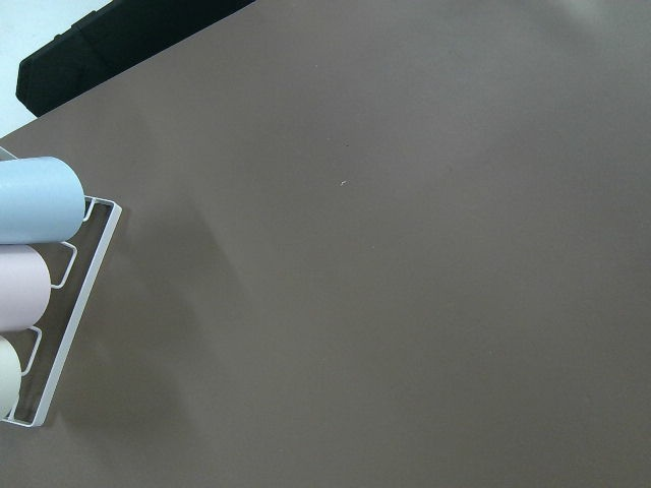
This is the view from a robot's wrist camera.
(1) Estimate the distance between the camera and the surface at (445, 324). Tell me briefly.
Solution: I'd estimate 0.434m.
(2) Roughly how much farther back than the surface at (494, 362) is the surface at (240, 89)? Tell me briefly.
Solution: Roughly 0.122m farther from the camera.
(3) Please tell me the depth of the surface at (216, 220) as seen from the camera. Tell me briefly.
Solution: Approximately 0.491m.
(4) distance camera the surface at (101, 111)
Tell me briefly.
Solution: I'd estimate 0.550m.
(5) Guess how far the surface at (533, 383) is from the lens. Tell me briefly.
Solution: Roughly 0.411m.
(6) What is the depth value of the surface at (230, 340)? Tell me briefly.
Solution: Maybe 0.448m.
